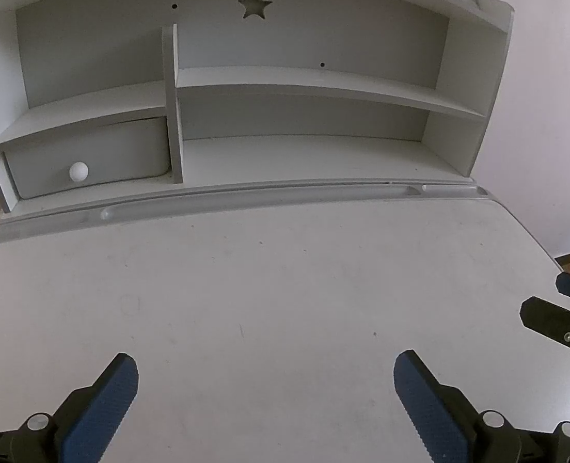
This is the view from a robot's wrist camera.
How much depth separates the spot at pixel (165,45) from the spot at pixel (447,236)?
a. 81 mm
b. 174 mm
a.
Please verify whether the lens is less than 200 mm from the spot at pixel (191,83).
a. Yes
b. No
b.
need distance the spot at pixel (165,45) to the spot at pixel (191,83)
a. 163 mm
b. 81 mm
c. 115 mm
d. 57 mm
d.
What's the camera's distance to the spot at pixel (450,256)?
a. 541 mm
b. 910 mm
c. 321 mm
c.
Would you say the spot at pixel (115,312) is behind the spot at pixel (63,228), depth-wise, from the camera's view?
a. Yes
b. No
b.
